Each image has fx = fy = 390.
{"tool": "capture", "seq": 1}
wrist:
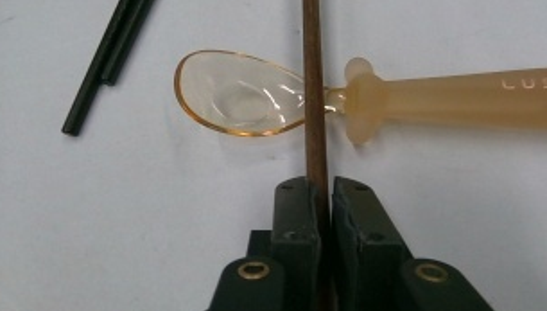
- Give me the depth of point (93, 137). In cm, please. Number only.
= 12.7
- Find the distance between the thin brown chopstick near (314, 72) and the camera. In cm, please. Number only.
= 11.9
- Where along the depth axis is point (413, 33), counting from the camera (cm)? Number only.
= 13.6
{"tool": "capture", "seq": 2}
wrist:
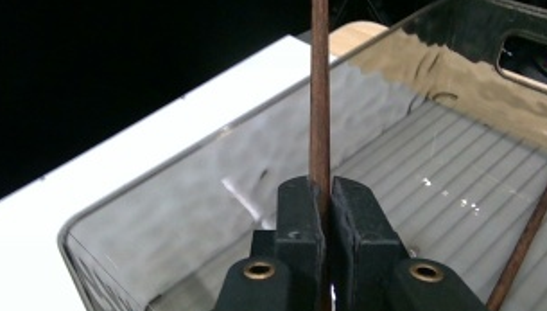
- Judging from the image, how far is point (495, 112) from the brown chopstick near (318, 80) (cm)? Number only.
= 20.7
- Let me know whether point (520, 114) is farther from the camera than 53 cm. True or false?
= False
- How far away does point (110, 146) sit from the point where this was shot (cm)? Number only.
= 30.4
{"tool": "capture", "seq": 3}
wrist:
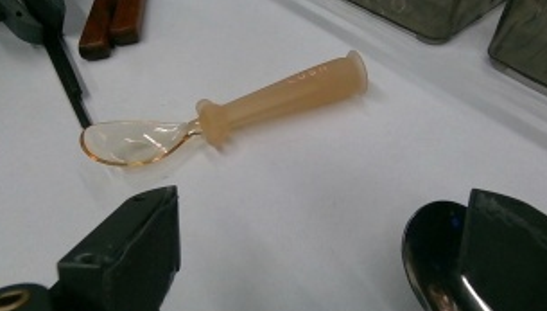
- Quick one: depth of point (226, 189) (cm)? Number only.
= 16.1
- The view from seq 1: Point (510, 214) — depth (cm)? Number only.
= 11.0
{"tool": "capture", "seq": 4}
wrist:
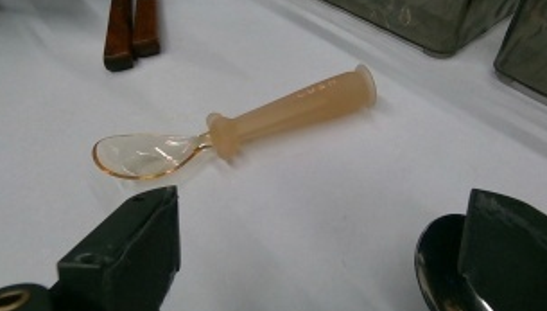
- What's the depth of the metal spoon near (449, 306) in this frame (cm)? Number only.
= 11.0
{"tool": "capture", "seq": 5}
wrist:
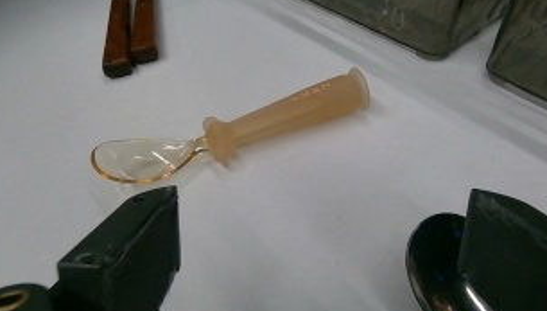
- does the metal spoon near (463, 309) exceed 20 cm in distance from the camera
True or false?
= False
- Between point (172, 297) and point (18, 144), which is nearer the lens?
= point (172, 297)
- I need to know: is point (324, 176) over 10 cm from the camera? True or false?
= True
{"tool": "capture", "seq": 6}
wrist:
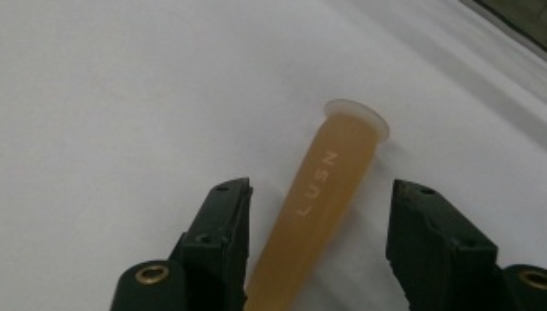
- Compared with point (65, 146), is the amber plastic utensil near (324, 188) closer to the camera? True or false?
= True
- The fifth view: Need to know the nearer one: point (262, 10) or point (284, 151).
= point (284, 151)
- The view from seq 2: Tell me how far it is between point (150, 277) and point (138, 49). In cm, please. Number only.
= 44.7
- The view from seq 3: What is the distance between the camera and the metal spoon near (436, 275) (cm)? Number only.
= 11.2
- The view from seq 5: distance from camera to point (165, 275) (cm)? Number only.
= 8.3
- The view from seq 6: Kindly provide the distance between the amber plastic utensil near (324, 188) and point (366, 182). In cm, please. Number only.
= 2.0
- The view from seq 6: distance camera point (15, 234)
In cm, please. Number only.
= 11.5
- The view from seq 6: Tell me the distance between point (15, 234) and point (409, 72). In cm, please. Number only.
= 13.5
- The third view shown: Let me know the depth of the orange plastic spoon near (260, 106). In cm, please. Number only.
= 17.9
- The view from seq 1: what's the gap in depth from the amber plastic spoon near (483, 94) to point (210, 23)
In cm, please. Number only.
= 3.0
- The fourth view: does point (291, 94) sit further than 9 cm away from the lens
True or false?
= True
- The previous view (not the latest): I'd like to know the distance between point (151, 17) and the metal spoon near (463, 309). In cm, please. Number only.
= 25.0
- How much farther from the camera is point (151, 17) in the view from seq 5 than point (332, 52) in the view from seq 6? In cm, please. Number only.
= 12.9
